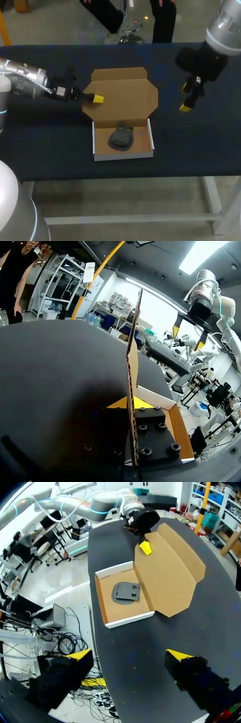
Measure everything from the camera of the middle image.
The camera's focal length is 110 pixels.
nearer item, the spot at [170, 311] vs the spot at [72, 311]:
spot at [72, 311]
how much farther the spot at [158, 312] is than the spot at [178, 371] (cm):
292
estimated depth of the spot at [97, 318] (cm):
356
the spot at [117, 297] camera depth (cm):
440
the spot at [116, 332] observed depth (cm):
402
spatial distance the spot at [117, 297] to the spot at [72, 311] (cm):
230
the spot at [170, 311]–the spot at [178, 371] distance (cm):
398
